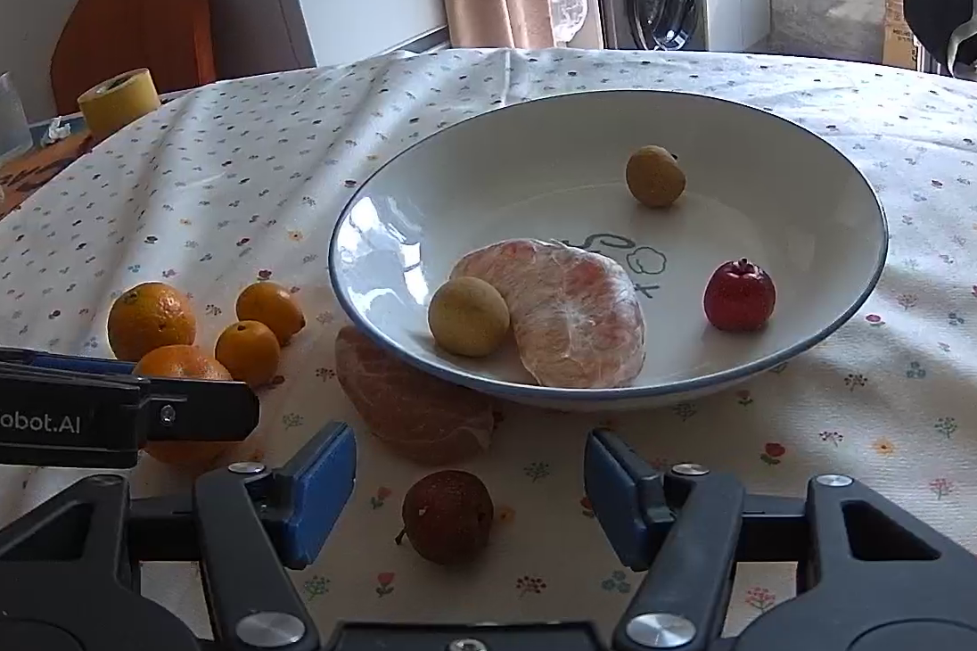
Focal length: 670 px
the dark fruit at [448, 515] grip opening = 1.0 inches
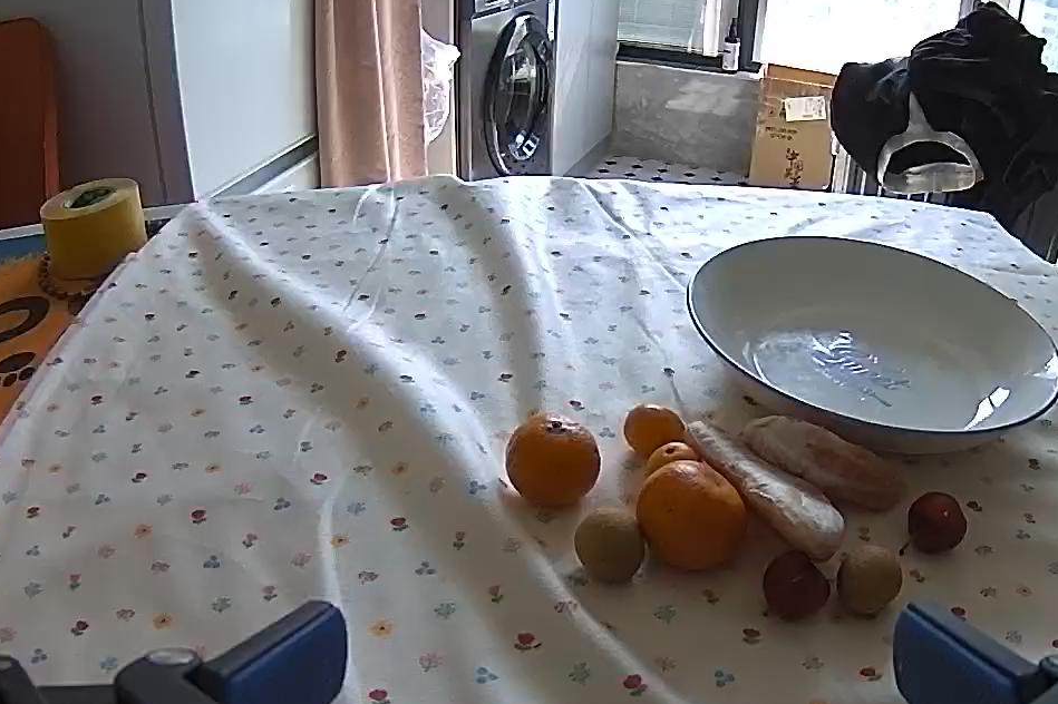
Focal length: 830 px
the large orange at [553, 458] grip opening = 1.5 inches
